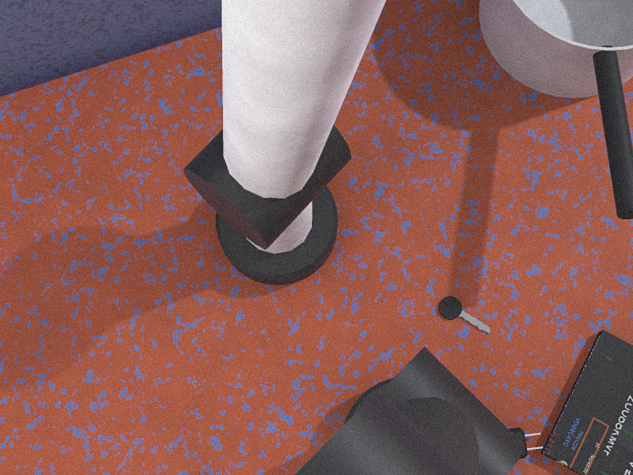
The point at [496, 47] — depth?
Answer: I'd estimate 902 millimetres.
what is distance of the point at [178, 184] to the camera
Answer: Approximately 885 millimetres.
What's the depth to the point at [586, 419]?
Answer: I'd say 811 millimetres.
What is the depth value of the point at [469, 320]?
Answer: 846 millimetres from the camera.
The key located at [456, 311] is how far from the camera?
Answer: About 848 millimetres.
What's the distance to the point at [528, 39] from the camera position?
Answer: Somewhere near 834 millimetres.
